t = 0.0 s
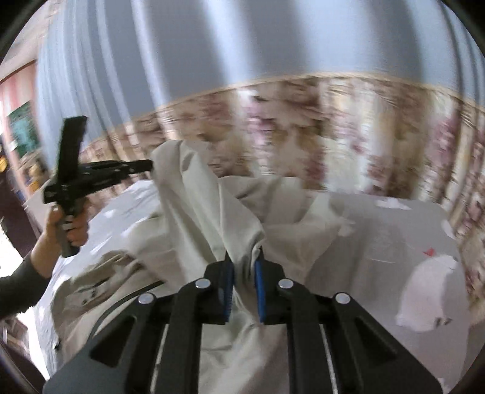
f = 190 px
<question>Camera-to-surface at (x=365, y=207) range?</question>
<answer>Approximately 30.8 centimetres.</answer>
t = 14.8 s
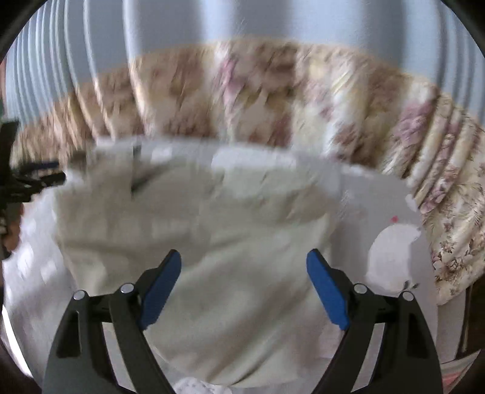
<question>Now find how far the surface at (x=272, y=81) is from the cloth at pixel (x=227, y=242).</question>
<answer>Approximately 37.1 centimetres.</answer>
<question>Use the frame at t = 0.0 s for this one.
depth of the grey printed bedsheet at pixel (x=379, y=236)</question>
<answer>Approximately 24.4 centimetres.</answer>
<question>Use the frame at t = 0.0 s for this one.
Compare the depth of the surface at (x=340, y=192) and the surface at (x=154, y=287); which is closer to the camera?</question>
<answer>The surface at (x=154, y=287).</answer>
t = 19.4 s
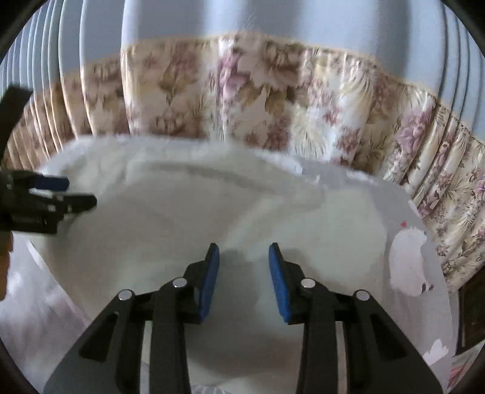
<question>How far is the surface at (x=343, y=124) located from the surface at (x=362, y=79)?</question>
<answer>Approximately 10.9 centimetres.</answer>
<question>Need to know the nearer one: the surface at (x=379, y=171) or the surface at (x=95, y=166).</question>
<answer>The surface at (x=95, y=166).</answer>
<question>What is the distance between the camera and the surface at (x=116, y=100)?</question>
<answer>Approximately 44.6 centimetres.</answer>
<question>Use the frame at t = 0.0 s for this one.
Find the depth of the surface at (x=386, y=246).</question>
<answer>Approximately 22.4 centimetres.</answer>
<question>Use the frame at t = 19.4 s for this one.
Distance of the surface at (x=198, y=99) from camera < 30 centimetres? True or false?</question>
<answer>False.</answer>
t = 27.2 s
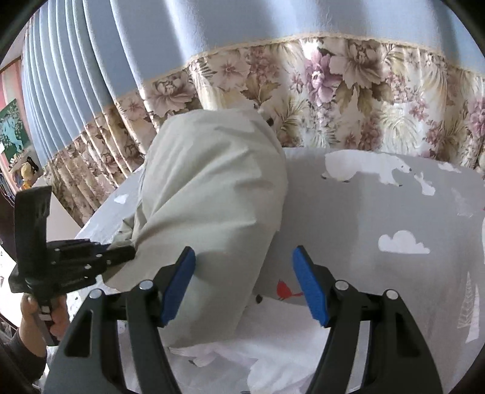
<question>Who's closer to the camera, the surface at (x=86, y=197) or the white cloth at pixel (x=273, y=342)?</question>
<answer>The white cloth at pixel (x=273, y=342).</answer>
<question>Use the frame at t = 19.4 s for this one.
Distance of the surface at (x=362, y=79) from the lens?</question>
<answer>Approximately 24.2 centimetres.</answer>
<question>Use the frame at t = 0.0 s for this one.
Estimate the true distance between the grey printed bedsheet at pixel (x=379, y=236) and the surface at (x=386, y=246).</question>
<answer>Approximately 2.4 centimetres.</answer>
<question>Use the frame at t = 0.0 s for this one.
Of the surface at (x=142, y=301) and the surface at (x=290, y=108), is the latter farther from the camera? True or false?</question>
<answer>True.</answer>
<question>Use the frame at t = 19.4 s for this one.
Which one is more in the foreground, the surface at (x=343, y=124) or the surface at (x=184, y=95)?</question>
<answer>The surface at (x=343, y=124).</answer>
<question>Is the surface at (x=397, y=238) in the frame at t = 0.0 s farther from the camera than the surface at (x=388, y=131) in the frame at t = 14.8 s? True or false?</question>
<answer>False.</answer>
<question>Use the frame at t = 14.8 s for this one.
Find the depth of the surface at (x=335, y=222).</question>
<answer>Approximately 26.3 centimetres.</answer>
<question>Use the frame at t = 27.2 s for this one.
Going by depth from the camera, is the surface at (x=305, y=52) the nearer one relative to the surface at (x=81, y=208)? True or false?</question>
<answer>True.</answer>
